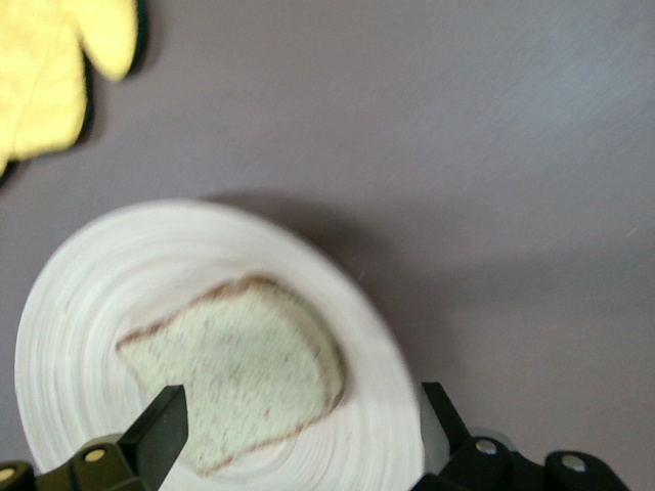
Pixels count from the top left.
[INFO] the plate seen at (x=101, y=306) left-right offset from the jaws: Left: 15.2 centimeters
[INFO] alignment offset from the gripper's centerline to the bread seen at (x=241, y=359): Left: 4.4 centimeters, down: 2.1 centimeters
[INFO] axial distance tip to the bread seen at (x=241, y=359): 8.3 centimeters
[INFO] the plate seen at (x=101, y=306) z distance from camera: 28.3 centimeters
